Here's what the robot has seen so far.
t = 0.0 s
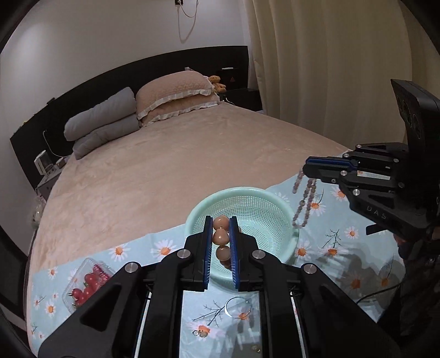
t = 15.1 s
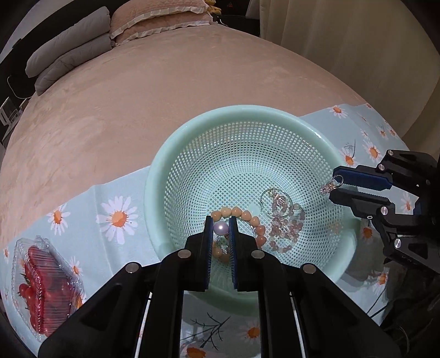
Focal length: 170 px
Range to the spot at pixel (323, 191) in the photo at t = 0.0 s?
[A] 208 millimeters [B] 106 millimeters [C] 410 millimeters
C
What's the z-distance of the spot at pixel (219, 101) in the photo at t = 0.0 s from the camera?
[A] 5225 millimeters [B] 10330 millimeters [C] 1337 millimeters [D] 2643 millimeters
C
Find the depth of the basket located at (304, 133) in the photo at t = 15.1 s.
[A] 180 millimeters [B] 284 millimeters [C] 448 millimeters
A
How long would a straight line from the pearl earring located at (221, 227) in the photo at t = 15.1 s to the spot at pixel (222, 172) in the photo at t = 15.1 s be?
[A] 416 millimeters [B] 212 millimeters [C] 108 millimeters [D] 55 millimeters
C
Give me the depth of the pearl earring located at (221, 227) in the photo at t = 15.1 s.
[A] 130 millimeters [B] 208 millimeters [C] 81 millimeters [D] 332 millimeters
A
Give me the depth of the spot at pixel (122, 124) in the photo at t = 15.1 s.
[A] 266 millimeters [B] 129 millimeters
A
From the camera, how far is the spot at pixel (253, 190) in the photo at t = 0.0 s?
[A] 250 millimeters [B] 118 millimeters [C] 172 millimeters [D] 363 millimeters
D
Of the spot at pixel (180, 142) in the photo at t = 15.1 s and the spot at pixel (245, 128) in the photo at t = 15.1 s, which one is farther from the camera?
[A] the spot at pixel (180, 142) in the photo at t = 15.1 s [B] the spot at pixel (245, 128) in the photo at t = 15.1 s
B
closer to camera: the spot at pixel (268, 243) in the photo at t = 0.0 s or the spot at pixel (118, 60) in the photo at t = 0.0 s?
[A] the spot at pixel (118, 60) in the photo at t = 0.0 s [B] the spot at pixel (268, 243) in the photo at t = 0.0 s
B
